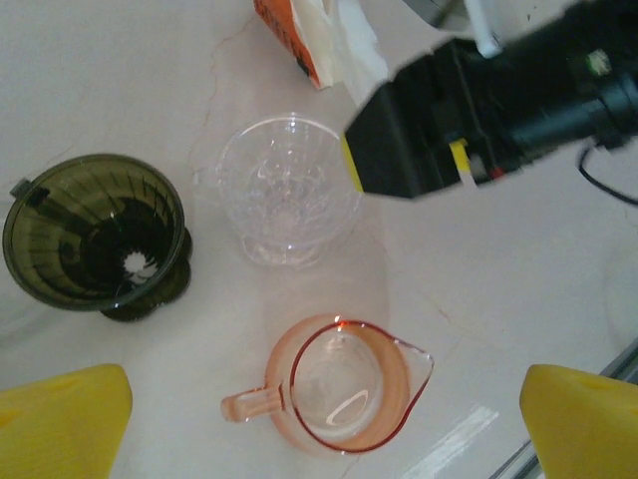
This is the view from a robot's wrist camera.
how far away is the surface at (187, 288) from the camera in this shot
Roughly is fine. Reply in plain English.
Relative to the camera, the surface at (187, 288) sits at a depth of 320mm.
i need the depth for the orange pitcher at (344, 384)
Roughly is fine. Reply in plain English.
As far as I can tell, the orange pitcher at (344, 384) is 312mm from the camera.
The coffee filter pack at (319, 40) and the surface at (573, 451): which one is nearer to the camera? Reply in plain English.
Of the coffee filter pack at (319, 40) and the surface at (573, 451), the camera is closer to the surface at (573, 451).
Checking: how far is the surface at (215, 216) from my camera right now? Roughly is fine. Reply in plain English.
From where the picture was taken, the surface at (215, 216) is about 344mm away.
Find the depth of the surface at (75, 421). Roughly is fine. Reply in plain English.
The surface at (75, 421) has a depth from the camera of 76mm.
